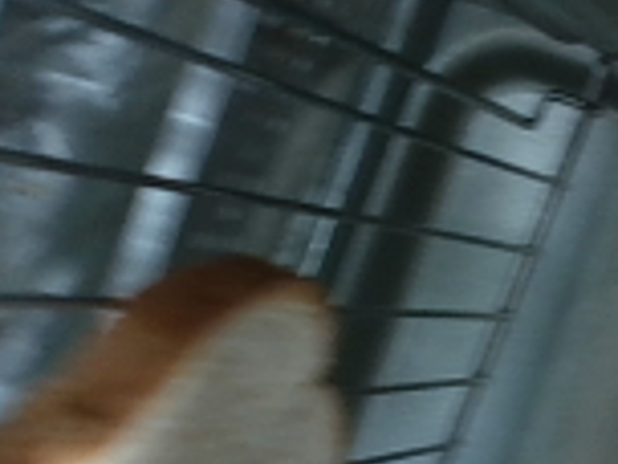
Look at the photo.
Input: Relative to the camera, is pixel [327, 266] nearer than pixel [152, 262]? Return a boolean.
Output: false
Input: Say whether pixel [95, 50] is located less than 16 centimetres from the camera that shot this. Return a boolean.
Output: false
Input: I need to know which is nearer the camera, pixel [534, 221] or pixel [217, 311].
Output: pixel [217, 311]
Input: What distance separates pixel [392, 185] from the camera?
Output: 35.2 centimetres
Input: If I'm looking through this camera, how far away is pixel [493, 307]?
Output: 34.8 centimetres
